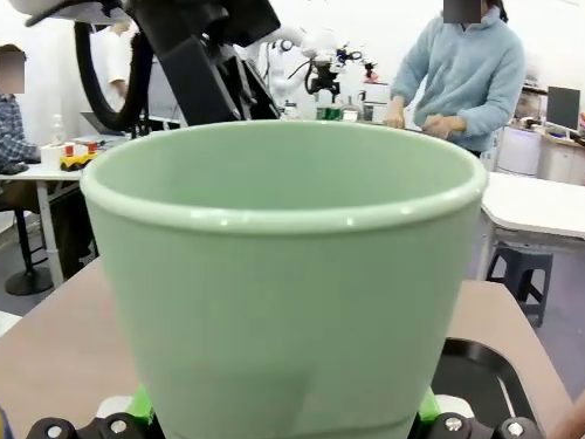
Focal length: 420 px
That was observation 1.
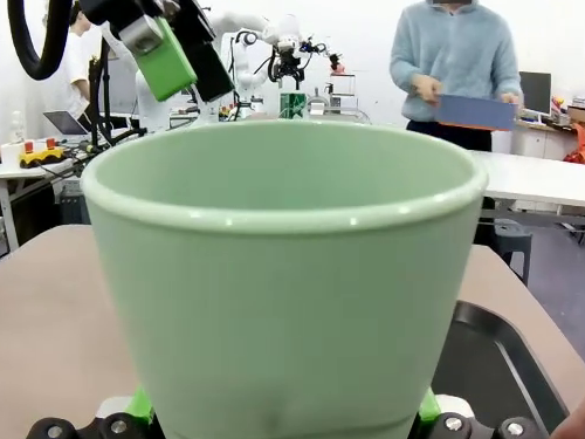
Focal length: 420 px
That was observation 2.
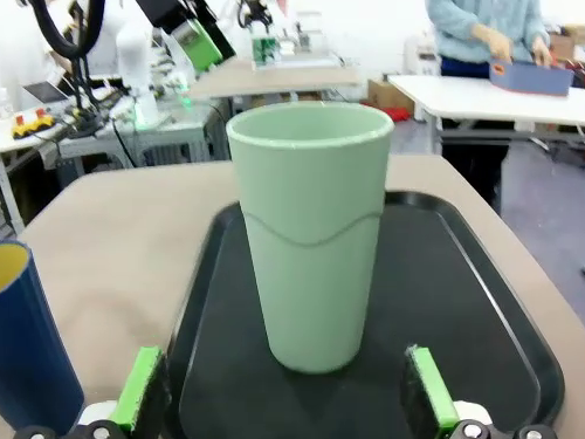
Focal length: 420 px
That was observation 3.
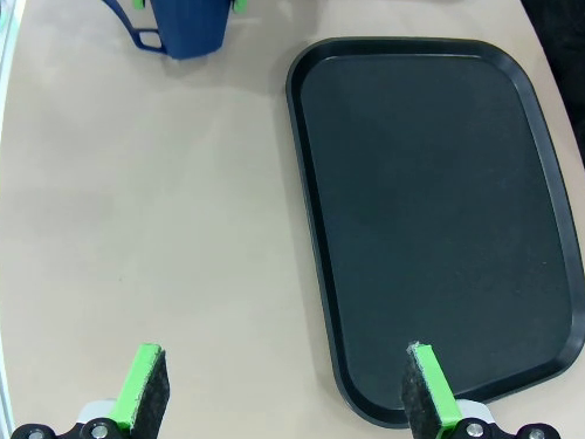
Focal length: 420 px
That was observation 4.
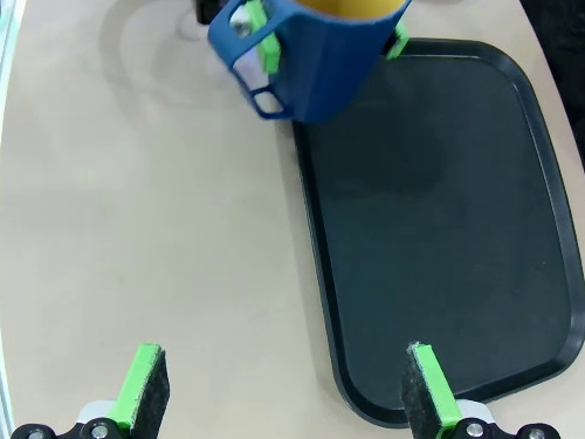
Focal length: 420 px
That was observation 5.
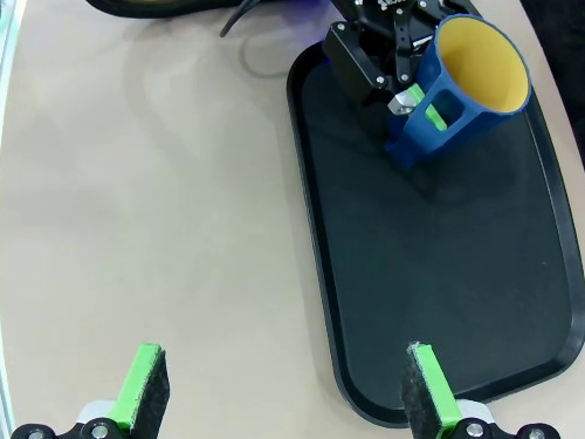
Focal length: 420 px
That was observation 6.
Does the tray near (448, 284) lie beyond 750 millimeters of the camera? no
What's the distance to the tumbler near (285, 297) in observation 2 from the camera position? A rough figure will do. 58 millimeters
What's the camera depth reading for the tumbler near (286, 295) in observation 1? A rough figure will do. 58 millimeters
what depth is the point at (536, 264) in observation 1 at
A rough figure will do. 1911 millimeters
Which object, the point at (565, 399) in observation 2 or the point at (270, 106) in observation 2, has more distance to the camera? the point at (270, 106) in observation 2
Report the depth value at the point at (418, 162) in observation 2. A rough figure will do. 106 millimeters
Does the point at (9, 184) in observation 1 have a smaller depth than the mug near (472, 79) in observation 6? no
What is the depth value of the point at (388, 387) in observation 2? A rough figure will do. 73 millimeters
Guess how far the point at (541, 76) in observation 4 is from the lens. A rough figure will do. 415 millimeters
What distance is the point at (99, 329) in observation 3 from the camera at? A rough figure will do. 319 millimeters
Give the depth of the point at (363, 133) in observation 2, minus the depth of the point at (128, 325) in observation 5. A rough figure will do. -197 millimeters
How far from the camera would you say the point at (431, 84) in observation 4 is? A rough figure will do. 387 millimeters
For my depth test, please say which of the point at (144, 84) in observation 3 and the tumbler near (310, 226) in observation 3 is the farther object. the point at (144, 84) in observation 3
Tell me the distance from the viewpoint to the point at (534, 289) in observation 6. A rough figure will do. 354 millimeters
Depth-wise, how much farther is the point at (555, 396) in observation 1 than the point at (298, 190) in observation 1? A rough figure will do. 205 millimeters
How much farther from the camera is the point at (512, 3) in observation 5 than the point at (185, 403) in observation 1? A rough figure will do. 367 millimeters
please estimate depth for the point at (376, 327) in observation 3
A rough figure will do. 307 millimeters
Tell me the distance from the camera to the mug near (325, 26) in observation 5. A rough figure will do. 176 millimeters
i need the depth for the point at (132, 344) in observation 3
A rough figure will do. 304 millimeters
